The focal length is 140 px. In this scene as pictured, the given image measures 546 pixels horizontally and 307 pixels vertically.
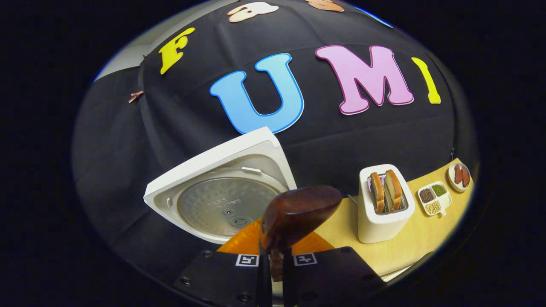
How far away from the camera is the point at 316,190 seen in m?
0.071

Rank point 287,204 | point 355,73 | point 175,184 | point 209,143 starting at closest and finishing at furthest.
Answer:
point 287,204
point 175,184
point 355,73
point 209,143

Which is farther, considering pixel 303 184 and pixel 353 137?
pixel 303 184

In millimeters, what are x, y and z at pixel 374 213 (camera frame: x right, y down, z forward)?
(206, 132, 198)

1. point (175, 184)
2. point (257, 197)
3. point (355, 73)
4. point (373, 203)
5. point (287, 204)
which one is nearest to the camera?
point (287, 204)

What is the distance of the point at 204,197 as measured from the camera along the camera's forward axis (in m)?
0.164

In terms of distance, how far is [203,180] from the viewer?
15.2 centimetres

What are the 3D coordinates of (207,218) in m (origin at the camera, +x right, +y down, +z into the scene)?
(-0.109, 0.114, 0.185)

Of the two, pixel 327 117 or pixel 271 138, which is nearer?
pixel 271 138

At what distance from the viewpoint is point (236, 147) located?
0.149m

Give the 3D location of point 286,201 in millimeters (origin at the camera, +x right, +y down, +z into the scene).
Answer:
(7, 26, 67)

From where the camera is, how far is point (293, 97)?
0.393 m

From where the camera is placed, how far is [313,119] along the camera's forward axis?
42.0 centimetres

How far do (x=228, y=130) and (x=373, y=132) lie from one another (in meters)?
0.532

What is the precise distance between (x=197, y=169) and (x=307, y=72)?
1.409ft

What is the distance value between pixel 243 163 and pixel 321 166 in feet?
1.297

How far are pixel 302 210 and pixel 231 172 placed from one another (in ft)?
0.379

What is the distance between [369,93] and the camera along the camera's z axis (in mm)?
333

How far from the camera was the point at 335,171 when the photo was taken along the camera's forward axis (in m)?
0.489

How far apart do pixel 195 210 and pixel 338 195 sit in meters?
0.204

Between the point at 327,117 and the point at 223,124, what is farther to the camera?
the point at 223,124

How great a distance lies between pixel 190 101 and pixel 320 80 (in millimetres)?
469

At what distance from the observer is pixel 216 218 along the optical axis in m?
0.189
